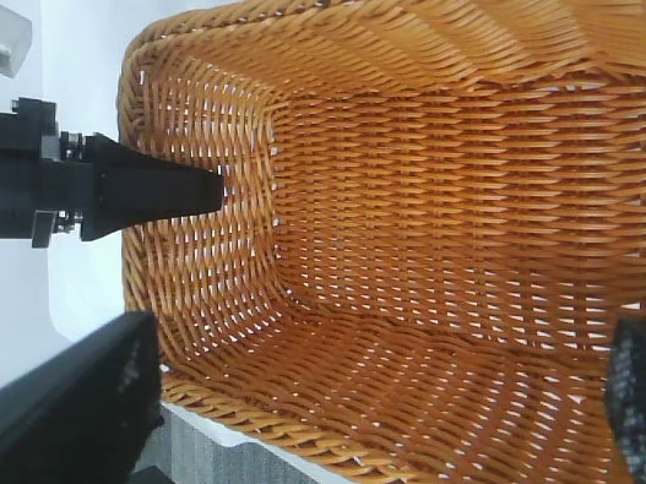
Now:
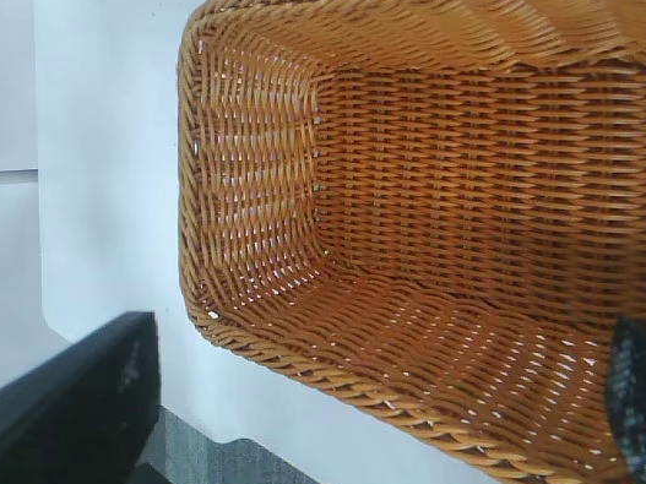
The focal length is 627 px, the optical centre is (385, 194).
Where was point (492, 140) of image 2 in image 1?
[458, 163]
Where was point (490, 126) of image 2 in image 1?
[456, 149]
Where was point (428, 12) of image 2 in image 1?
[381, 28]
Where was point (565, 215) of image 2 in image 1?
[540, 239]
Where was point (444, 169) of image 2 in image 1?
[410, 196]
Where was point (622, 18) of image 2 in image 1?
[587, 26]
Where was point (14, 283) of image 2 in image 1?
out of view
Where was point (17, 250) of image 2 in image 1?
out of view
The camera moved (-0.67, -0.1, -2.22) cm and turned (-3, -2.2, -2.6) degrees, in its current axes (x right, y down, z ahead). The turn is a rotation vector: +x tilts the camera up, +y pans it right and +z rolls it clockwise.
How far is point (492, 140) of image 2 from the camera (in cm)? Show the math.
Match in image 1: (458, 163)
Lens distortion: small
Corrected for the turn = (458, 163) rotated by (3, 2.2, 2.6) degrees = (485, 134)
Shift in x = 485 − 492 = -7 px, too small to triangulate
Estimated depth ≈ 30.8 cm
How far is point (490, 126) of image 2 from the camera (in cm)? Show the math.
Match in image 1: (456, 149)
Lens distortion: small
Corrected for the turn = (456, 149) rotated by (3, 2.2, 2.6) degrees = (484, 119)
Shift in y = 119 − 126 = -7 px, too small to triangulate
Estimated depth ≈ 30.8 cm
